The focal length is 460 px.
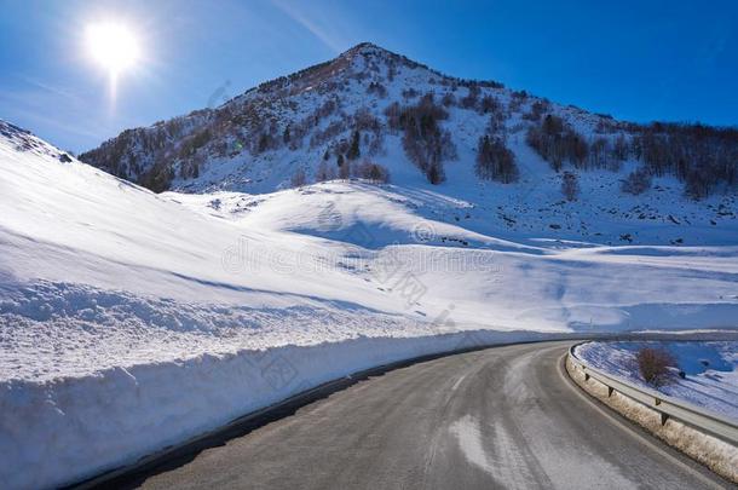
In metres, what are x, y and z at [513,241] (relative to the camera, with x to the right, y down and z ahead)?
(20.00, -0.50, 62.97)

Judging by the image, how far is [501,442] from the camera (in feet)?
21.7

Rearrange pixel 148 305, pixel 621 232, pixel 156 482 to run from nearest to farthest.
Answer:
pixel 156 482
pixel 148 305
pixel 621 232

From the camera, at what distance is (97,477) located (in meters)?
5.38

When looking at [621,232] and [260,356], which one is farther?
[621,232]

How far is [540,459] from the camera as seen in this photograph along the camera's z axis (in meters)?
5.83

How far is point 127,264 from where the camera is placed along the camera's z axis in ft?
49.0

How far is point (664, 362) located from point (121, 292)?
23.7 metres

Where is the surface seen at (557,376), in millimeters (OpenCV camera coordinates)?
(6106, 4280, 14773)

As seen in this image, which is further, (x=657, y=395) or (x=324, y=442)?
(x=657, y=395)

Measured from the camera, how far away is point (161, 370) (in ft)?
24.5

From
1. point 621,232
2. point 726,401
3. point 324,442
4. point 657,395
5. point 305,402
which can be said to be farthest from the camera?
point 621,232

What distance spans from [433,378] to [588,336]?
1106 inches

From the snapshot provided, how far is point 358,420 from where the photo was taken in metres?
7.97

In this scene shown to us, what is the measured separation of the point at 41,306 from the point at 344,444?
701cm

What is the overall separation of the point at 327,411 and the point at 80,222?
50.1 feet

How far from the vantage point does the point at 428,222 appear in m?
65.5

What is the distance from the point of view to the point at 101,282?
1195 centimetres

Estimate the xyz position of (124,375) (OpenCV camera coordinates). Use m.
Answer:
(-3.60, 1.92, 6.70)

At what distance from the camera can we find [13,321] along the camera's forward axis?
26.9ft

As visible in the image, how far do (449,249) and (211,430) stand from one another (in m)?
48.1

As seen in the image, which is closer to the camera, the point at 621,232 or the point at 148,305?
the point at 148,305

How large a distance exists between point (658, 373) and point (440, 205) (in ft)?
190
